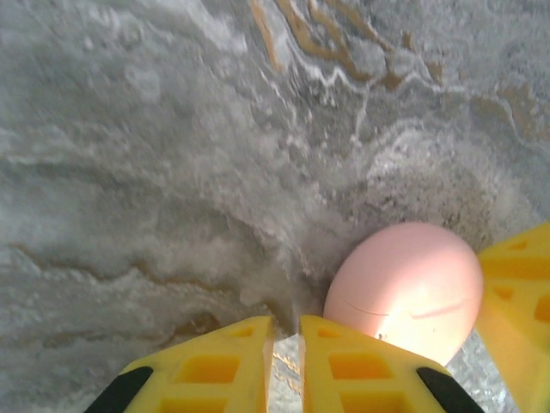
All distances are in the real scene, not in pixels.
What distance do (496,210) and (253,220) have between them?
0.092 meters

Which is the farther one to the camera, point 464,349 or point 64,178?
point 464,349

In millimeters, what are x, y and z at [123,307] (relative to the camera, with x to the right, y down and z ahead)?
(-35, 22, 75)

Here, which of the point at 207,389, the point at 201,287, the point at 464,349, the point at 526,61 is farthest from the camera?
the point at 464,349

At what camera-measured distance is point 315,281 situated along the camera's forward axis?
95 mm

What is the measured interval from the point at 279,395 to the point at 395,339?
4.1cm

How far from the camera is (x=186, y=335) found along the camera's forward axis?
0.274 feet

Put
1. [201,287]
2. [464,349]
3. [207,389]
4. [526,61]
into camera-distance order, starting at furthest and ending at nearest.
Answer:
[464,349] > [526,61] > [201,287] > [207,389]

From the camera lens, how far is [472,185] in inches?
4.37

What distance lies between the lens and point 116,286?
2.87 inches

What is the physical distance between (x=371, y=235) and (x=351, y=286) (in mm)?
19

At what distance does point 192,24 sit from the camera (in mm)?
65

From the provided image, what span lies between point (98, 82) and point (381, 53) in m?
0.065

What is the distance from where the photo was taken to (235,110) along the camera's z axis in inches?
2.87

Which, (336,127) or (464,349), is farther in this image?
(464,349)

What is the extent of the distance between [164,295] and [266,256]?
0.026 meters

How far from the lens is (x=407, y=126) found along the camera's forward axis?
0.306ft

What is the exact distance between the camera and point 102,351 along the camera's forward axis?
0.249ft

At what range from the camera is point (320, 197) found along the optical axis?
8.8 cm

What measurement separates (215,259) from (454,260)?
0.061 meters

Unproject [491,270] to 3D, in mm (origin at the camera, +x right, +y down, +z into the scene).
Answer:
(68, 20, 108)

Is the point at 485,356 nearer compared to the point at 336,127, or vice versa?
the point at 336,127

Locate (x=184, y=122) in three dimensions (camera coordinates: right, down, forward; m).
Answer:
(-0.020, -0.017, 0.069)
